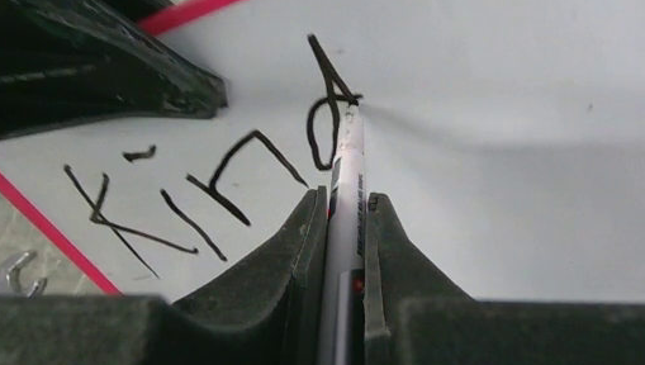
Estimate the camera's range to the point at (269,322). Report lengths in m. around 0.065 m
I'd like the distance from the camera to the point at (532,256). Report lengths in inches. around 8.9 in
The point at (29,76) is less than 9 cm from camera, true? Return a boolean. false
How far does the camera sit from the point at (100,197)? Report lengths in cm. around 22.7 cm
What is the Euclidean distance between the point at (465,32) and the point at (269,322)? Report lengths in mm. around 132 mm
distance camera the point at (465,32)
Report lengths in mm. around 169 mm
